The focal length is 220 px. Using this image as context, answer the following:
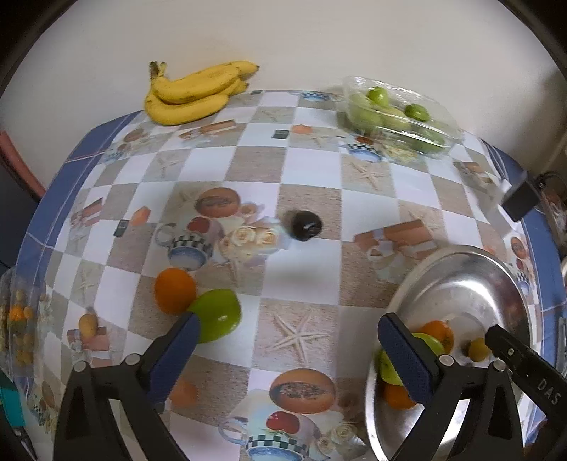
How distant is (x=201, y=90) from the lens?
0.26 metres

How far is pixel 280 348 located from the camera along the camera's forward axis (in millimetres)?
163

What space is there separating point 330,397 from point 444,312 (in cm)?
13.4

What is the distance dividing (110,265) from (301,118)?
331 mm

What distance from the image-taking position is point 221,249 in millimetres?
200

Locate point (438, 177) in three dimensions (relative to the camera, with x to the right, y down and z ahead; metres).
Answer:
(0.211, -0.100, 0.239)

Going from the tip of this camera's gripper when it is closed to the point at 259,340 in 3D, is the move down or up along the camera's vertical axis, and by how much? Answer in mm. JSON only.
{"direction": "down", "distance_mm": 39}

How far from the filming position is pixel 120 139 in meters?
0.31

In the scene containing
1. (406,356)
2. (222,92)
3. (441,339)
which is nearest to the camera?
(406,356)

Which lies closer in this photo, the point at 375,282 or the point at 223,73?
the point at 375,282

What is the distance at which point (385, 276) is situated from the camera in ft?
0.61

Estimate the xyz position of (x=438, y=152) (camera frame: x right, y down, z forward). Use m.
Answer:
(0.227, -0.147, 0.246)

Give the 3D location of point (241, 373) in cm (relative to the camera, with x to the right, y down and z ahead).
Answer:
(-3.7, 10.0, 15.4)

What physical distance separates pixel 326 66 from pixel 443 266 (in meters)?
0.38

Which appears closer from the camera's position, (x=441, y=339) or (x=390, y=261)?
(x=441, y=339)

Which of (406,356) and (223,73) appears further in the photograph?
(223,73)

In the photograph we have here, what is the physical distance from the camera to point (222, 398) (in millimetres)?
143

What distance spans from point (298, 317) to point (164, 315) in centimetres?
12.4

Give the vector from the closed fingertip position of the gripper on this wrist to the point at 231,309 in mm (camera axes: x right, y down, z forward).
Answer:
(-40, 8, 19)

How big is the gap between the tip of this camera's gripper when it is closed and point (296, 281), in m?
0.06

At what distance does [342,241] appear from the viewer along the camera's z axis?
201 mm

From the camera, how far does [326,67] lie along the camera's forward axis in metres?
0.29

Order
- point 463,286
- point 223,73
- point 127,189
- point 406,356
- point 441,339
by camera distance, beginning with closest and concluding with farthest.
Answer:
point 406,356
point 441,339
point 463,286
point 127,189
point 223,73

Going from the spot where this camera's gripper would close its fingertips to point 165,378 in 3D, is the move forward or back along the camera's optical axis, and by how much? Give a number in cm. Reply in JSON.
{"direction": "back", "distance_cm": 6.5}

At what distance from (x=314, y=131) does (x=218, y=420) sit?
0.35 meters

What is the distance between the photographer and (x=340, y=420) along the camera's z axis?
5.26 inches

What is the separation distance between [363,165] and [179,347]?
0.849 feet
